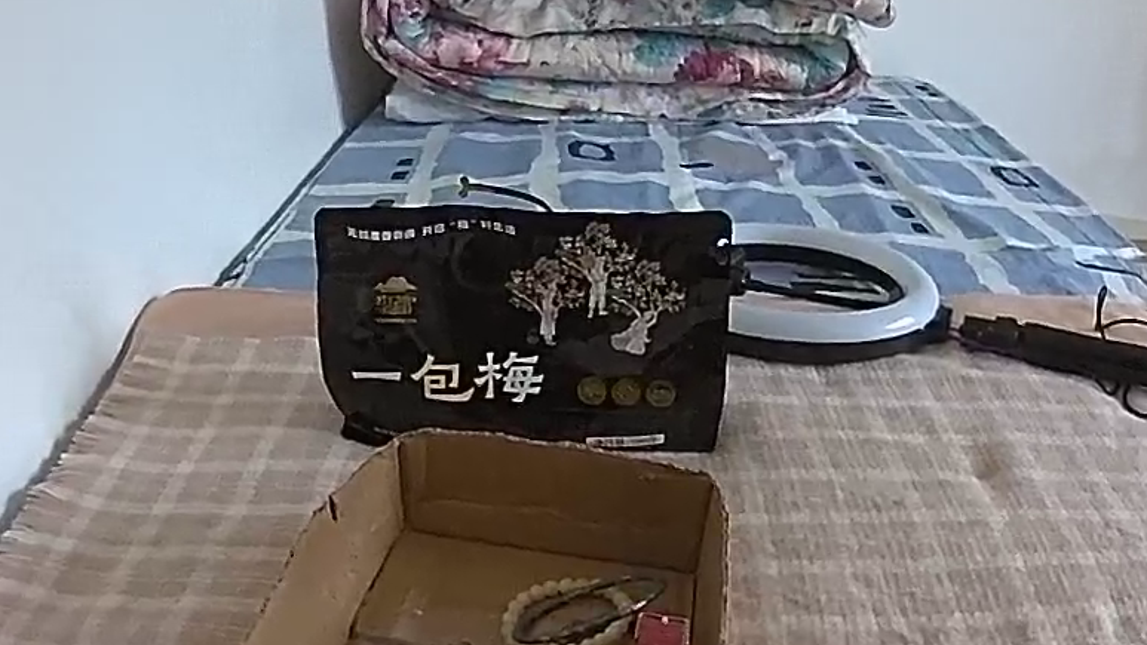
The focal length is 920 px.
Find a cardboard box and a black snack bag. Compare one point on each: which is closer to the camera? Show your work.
Cardboard box: pixel (411, 559), depth ≈ 45.7 cm
Black snack bag: pixel (560, 325), depth ≈ 51.9 cm
Comparison: 45.7 < 51.9
Answer: cardboard box
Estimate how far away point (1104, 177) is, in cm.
164.6
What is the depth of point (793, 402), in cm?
58.2
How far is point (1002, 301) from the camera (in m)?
0.704
